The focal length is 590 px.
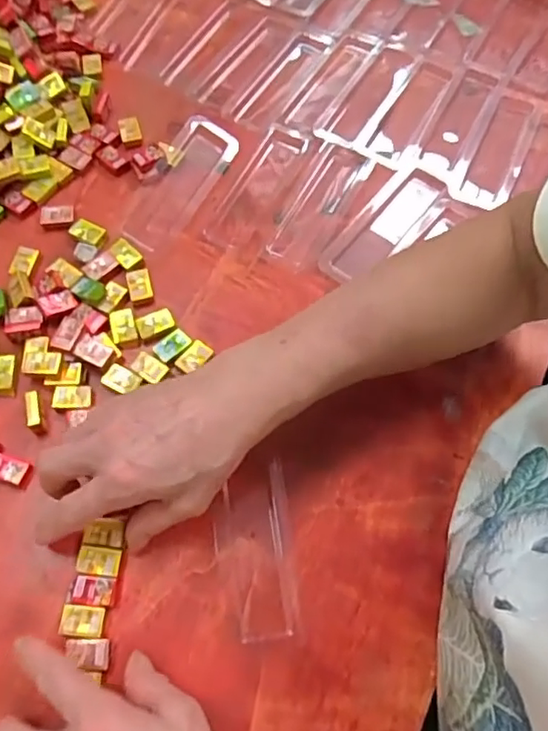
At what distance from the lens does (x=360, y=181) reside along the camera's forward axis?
0.494m

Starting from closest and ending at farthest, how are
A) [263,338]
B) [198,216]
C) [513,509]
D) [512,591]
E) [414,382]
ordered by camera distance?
[512,591], [513,509], [263,338], [414,382], [198,216]

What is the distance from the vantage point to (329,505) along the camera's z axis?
1.266 feet

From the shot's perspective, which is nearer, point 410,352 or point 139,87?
point 410,352

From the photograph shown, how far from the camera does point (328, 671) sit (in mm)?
346

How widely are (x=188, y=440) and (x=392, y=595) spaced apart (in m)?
0.161

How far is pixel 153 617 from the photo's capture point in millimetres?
351

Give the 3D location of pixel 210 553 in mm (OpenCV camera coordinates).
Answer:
(-41, 118, 370)

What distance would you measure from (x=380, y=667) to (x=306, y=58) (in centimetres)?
50.9

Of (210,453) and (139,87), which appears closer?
(210,453)

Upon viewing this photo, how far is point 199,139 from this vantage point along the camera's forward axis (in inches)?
19.52

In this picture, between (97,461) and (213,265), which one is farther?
(213,265)

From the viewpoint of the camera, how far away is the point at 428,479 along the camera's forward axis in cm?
39.7

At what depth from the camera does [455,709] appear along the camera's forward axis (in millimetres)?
301

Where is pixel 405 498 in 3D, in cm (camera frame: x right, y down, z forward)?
(8.5, 8.8, 39.1)

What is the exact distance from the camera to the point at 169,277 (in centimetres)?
44.6

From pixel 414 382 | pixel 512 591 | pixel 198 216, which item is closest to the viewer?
pixel 512 591

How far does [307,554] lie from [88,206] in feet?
1.049

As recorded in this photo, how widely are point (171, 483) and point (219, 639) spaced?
10.3 cm

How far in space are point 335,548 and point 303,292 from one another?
0.188 meters

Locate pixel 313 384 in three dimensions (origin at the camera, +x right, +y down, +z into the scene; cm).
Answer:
(2.1, 1.1, 33.3)

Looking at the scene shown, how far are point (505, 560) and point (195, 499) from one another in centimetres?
16.3

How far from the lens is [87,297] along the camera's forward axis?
1.408ft
